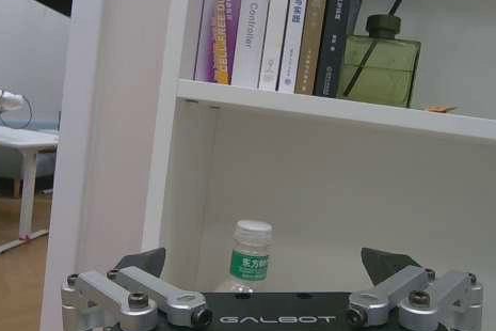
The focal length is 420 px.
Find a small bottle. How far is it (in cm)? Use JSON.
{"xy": [249, 263], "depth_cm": 44.0}
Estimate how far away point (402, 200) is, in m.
0.631
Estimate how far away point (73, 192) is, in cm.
69.3
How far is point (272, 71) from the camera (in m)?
0.457
